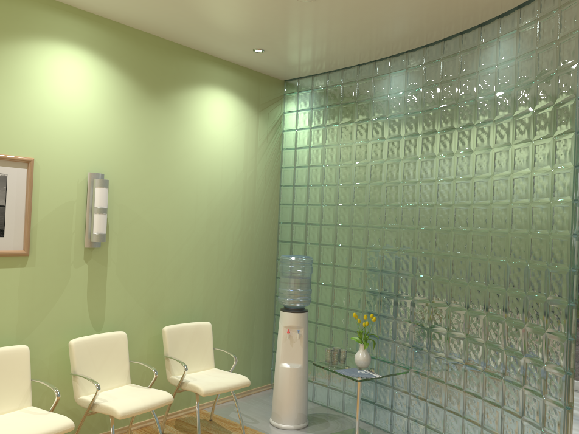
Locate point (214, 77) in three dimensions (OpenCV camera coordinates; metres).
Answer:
(-0.71, -1.33, 5.13)

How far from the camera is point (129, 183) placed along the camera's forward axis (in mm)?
4461

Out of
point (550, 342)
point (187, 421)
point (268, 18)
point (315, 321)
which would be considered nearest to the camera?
point (550, 342)

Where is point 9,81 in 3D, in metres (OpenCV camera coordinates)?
(-1.93, -0.94, 3.72)

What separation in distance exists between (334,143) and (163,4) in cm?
214

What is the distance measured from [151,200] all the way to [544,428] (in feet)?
11.0

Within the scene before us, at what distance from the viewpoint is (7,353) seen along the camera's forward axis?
3609 millimetres

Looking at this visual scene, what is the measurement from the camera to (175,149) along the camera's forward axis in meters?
4.80

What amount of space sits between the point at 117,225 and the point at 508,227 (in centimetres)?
298

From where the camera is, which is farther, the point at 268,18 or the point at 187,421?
the point at 187,421

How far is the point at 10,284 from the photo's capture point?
148 inches

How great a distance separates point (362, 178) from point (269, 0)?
6.37ft

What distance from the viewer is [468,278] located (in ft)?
13.2

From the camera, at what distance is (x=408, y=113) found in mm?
4691

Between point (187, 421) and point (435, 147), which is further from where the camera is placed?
point (187, 421)

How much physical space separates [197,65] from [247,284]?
2.21 meters

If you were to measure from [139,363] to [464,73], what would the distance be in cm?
338

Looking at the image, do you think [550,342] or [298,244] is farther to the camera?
[298,244]

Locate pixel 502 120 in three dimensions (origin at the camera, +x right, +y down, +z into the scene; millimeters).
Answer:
(1500, -678, 3791)

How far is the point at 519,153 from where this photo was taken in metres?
3.63

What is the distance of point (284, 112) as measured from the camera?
5.86 meters

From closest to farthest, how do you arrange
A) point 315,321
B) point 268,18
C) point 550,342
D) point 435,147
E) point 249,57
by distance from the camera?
point 550,342
point 268,18
point 435,147
point 249,57
point 315,321

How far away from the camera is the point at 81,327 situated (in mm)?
4167
